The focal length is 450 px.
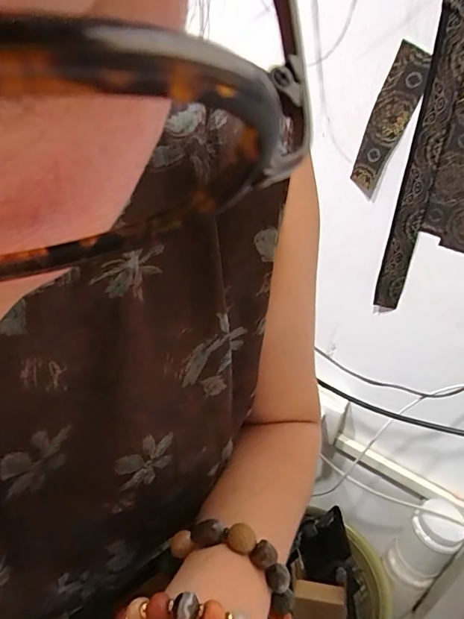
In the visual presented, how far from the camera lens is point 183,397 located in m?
0.246

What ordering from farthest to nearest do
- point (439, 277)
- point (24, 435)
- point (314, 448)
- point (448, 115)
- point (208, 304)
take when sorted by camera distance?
point (439, 277), point (448, 115), point (314, 448), point (208, 304), point (24, 435)

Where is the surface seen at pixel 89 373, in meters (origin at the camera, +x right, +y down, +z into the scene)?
(-0.068, 0.030, 0.212)

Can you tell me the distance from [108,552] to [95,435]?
3.14 inches

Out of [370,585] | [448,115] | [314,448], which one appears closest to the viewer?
[314,448]

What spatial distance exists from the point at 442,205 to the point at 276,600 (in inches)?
20.05

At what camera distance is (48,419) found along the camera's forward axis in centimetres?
20.9

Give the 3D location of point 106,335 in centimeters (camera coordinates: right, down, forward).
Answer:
(-5.9, 1.2, 21.0)

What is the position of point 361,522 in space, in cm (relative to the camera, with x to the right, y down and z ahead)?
(25.1, 41.3, 86.9)

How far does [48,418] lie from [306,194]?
19.8cm

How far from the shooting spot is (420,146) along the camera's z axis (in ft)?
1.826

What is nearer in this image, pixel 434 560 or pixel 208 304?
pixel 208 304

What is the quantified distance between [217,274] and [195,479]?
0.428 feet

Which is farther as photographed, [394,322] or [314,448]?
[394,322]

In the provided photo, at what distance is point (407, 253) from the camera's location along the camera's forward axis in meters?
0.625

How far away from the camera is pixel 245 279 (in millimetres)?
247

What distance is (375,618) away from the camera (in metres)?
0.729

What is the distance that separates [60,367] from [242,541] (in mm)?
127

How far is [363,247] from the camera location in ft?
2.199

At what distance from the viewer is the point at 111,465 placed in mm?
231

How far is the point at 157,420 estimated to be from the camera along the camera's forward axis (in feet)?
0.784

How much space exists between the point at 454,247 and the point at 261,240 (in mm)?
449

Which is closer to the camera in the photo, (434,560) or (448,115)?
(448,115)
